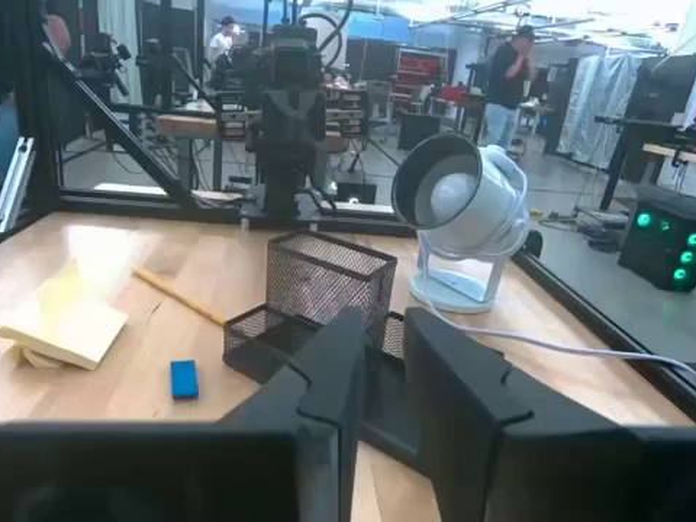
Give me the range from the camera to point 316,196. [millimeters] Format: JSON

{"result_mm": 793}

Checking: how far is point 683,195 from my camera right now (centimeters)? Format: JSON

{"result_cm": 331.2}

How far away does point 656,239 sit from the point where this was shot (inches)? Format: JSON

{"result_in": 126.6}

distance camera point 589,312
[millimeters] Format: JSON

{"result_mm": 561}

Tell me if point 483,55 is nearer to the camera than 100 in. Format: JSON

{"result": false}

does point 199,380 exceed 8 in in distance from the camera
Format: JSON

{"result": true}

